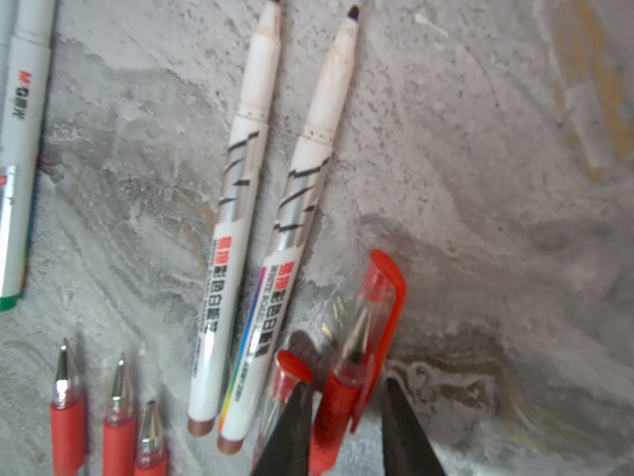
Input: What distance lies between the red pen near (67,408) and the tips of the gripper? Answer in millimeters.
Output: about 116mm
